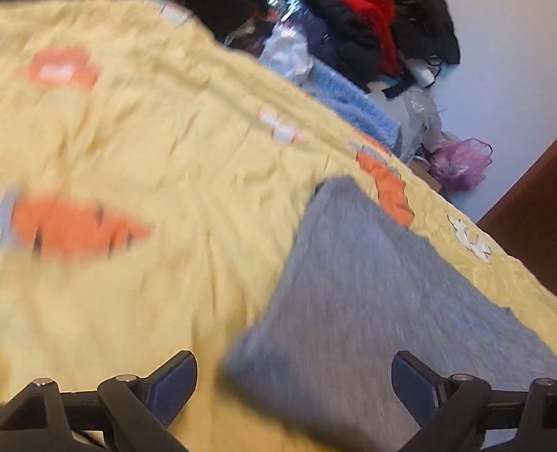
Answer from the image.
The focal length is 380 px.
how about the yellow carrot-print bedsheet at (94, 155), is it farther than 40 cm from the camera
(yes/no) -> No
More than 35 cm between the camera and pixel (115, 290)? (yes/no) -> No
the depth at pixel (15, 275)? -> 14.9 cm
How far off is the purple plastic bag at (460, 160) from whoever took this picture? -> 183.6 cm
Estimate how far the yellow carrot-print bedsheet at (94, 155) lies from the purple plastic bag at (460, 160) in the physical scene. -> 195.3 cm
